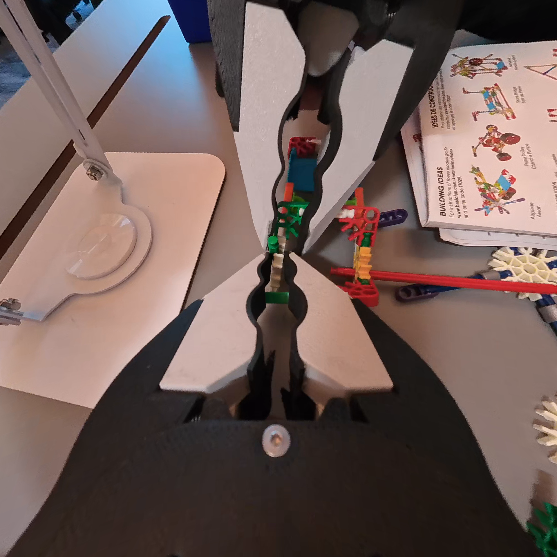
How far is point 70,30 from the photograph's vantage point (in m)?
1.628

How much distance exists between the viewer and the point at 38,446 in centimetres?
14.9

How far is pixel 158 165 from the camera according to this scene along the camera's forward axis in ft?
0.767

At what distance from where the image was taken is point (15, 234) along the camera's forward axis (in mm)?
225

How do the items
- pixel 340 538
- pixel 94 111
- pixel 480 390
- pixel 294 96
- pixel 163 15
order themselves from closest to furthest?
pixel 340 538, pixel 294 96, pixel 480 390, pixel 94 111, pixel 163 15

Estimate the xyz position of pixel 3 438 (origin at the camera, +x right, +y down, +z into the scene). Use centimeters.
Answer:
(-18.1, 10.5, 15.3)

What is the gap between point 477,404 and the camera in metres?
0.128

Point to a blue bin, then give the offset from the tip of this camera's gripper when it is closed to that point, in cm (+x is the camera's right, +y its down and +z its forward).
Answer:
(186,21), offset (-11.9, -31.9, 15.2)

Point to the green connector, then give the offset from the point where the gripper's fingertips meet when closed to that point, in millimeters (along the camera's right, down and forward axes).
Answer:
[291,218], offset (8, -21, -8)

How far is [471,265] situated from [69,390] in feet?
0.934

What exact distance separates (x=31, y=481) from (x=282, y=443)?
0.196 meters

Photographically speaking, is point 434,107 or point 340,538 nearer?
point 340,538

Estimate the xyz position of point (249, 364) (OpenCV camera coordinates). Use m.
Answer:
(-0.009, 0.026, 0.069)

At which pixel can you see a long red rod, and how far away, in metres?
(452,280), 0.143 metres

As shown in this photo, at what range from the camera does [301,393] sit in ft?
0.463

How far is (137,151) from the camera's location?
0.824 ft

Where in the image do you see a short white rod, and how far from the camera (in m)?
[276, 268], 0.138 m

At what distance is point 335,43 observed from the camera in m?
0.108

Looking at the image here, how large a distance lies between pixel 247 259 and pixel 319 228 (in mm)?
70

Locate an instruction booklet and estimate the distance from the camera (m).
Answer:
[497,135], 0.167 m

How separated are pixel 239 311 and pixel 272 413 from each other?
0.086m

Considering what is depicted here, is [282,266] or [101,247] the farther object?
[101,247]

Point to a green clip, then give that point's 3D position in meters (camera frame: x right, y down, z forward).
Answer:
(277, 298), at (-0.001, 0.011, 0.127)
